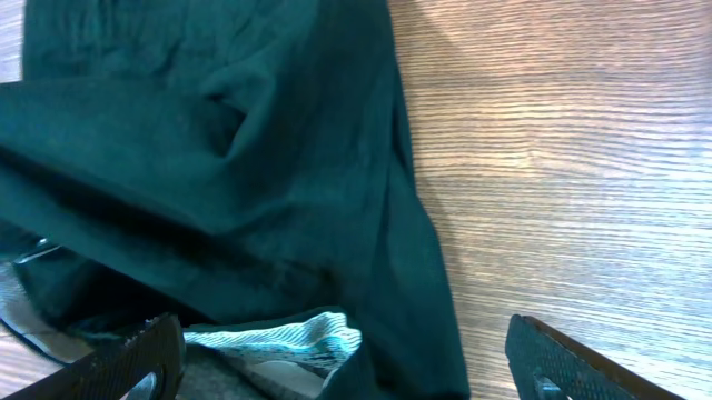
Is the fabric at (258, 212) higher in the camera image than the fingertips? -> yes
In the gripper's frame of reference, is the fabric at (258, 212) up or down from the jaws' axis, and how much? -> 2.8 centimetres down
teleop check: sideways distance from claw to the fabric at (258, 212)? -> 5.8 centimetres left
